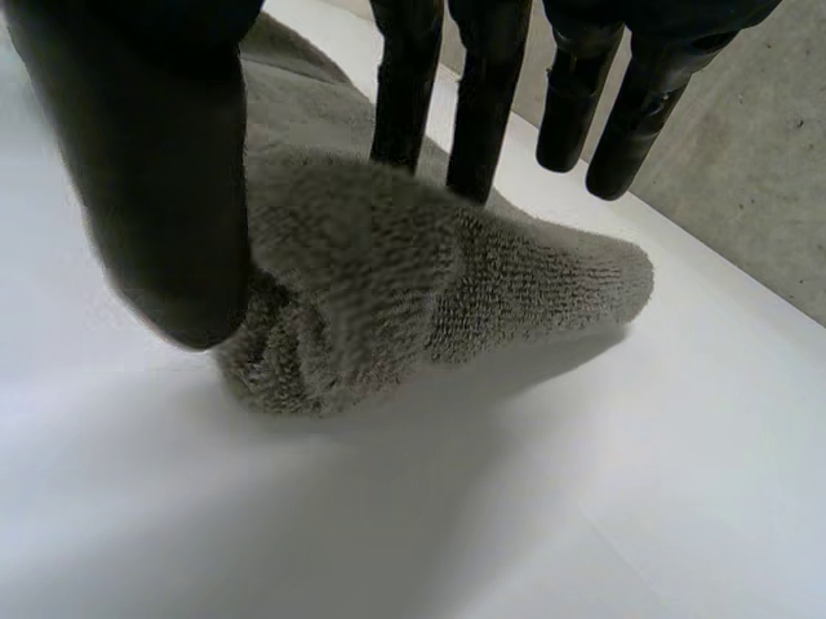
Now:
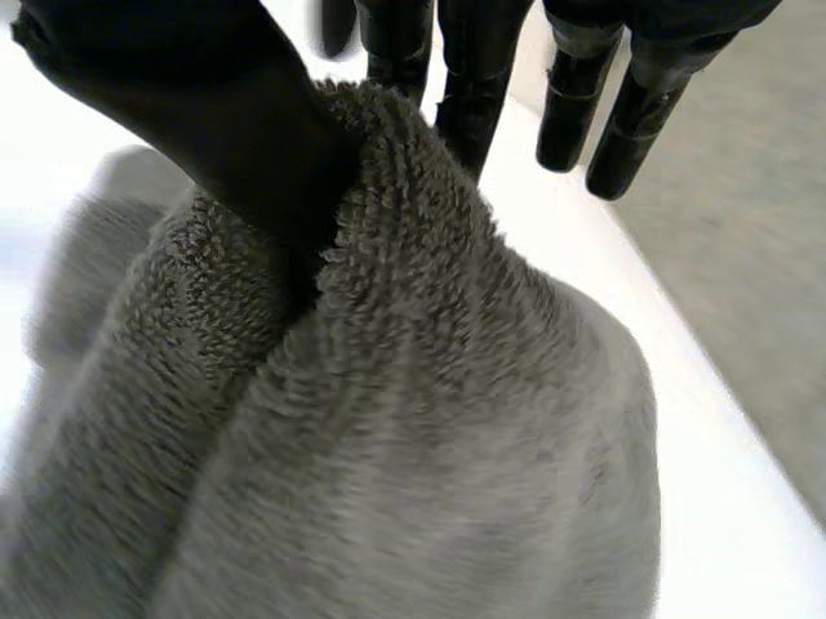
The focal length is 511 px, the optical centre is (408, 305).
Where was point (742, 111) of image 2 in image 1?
out of view
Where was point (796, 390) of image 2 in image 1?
[679, 162]
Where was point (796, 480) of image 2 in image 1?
[706, 238]
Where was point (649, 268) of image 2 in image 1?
[522, 118]
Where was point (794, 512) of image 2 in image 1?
[712, 259]
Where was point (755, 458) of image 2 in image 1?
[667, 229]
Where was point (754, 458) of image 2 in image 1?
[666, 229]
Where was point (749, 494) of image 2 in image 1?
[671, 251]
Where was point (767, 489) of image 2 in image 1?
[685, 247]
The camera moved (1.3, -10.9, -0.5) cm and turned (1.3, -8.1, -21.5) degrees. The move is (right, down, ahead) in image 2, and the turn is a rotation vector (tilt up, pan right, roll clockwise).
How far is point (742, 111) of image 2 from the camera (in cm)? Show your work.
Same point in image 1: out of view, so can't triangulate
Depth by eye ~ 66.8 cm
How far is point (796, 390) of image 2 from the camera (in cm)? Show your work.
Same point in image 1: (679, 162)
Lens distortion: small
Corrected for the turn = (679, 162) rotated by (-1.3, 8.1, 21.5) degrees = (813, 294)
Parallax in y = 294 - 390 = -96 px
Pixels from centre = 294 - 305 = -11 px
Depth = (focal length * move down - pixels from centre * move ahead) / parallax = (511 * (-10.9) - (-11) * (-0.5)) / (-96) = (-5569.9 - 5.5) / (-96) = -5575.4 / (-96) = 58.1 cm
